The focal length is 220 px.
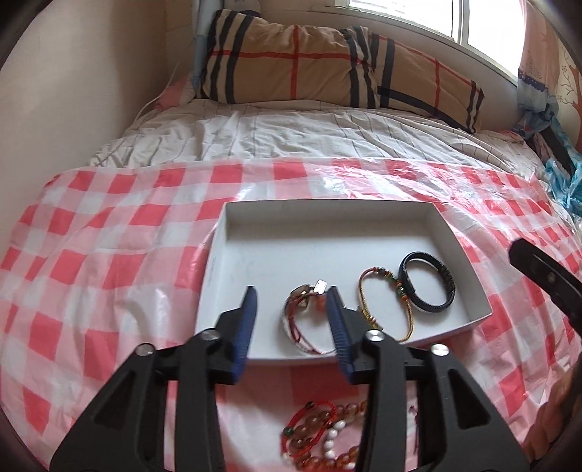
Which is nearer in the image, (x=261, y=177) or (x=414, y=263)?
(x=414, y=263)

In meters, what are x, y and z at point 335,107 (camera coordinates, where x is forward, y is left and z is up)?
(0.637, -0.150, 0.422)

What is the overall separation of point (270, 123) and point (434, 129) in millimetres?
532

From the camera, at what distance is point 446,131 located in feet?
1.819

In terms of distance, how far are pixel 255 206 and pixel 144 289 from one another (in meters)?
0.161

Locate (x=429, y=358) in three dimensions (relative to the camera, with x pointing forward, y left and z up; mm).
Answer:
(60, -51, -44)

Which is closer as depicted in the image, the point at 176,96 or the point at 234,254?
the point at 234,254

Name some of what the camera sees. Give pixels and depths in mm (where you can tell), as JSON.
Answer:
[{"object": "white box", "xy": [327, 218], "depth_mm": 282}, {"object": "white-and-red bracelet", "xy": [309, 320]}, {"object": "checked sheet", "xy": [91, 254]}]

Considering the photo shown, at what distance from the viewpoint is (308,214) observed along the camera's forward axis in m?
0.278

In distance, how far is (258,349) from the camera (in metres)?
0.180

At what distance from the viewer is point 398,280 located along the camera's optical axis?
223 millimetres

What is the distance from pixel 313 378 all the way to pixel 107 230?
337 mm

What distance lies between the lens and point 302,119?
22.91 inches

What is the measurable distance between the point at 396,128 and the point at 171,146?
0.629m

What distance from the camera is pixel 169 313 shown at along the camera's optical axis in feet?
0.585

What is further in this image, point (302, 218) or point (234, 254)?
point (302, 218)

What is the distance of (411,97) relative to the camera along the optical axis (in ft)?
2.056

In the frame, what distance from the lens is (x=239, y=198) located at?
1.093 ft
